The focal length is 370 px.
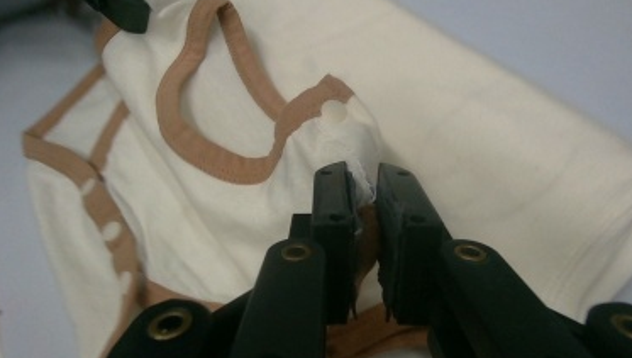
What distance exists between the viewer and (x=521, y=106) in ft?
0.546

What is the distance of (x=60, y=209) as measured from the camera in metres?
0.173

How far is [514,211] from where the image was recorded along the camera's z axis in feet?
0.464

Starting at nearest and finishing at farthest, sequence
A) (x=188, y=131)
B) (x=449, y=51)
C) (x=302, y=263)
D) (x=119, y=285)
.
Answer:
(x=302, y=263)
(x=119, y=285)
(x=188, y=131)
(x=449, y=51)

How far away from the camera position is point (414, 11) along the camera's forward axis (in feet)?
0.697

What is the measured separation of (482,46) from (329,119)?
0.129 meters

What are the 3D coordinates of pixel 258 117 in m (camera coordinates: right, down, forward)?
(-0.027, -0.028, 0.172)

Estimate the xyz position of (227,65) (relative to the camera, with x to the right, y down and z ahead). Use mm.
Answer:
(-43, -56, 182)

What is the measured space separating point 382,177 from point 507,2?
0.173 meters

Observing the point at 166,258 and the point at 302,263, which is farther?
the point at 166,258

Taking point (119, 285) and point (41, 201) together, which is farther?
point (41, 201)

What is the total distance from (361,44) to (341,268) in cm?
15.9

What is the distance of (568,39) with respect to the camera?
0.604ft

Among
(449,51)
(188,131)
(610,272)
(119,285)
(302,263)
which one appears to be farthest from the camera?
(449,51)

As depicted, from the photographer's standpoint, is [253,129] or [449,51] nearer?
[253,129]

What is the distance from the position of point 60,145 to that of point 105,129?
0.026m

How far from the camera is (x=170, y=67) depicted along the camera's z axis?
18.9 cm

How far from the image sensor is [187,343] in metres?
0.053

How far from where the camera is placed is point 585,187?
14.2cm

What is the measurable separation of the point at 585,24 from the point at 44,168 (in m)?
0.288

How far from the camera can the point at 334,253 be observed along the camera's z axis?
0.075 m

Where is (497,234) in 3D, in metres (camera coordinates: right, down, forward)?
(0.069, 0.021, 0.138)

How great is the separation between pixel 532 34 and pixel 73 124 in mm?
252
